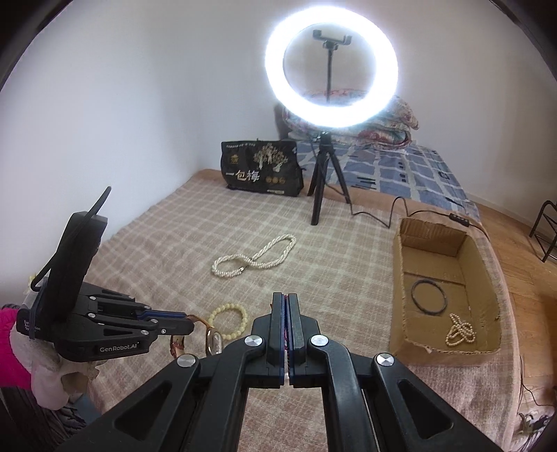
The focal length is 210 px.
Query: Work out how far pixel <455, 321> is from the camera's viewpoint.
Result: About 8.9 inches
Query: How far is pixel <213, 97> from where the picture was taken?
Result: About 26.1 inches
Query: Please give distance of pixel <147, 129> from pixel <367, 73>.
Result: About 56.4 inches
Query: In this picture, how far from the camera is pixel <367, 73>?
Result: About 41.8 inches
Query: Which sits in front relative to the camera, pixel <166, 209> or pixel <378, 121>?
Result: Pixel <166, 209>
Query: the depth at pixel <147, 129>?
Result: About 19.0 inches
